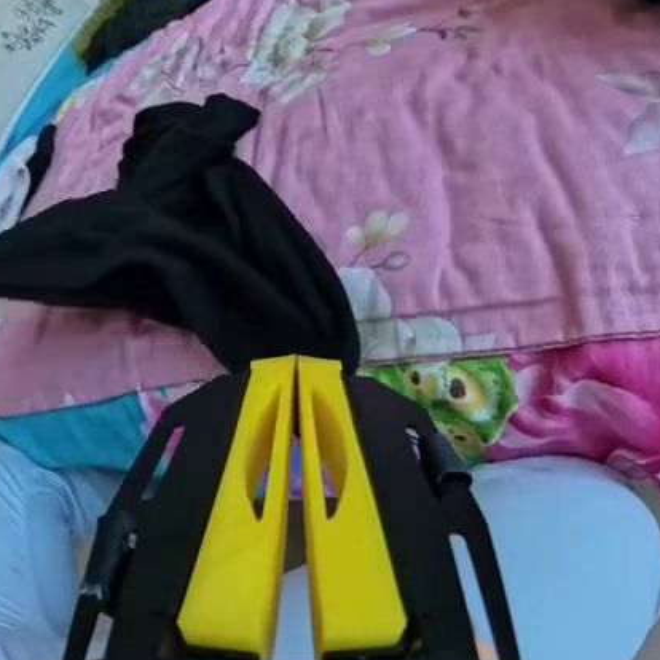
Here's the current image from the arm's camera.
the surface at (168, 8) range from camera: 100.4 centimetres.
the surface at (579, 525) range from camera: 23.0 centimetres.
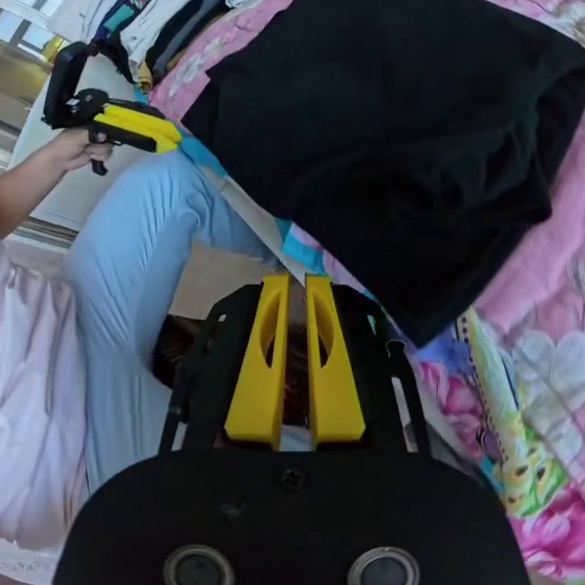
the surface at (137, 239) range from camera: 38.9 centimetres.
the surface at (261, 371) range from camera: 7.6 centimetres.
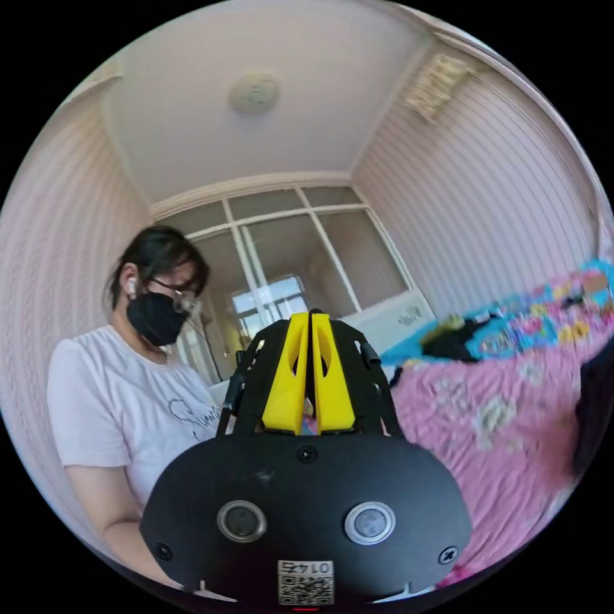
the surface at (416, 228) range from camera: 205.8 centimetres.
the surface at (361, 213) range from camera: 266.3 centimetres.
